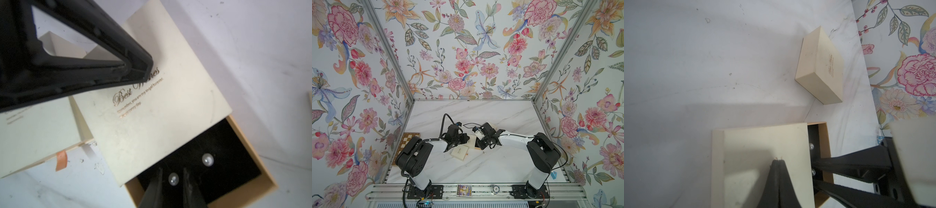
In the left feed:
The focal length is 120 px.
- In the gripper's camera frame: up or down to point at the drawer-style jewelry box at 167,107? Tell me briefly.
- Direction: up.
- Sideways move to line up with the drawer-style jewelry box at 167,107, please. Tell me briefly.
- 0.4cm left, approximately.
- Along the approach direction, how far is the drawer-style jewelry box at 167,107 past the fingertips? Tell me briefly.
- The drawer-style jewelry box at 167,107: 1.4cm.
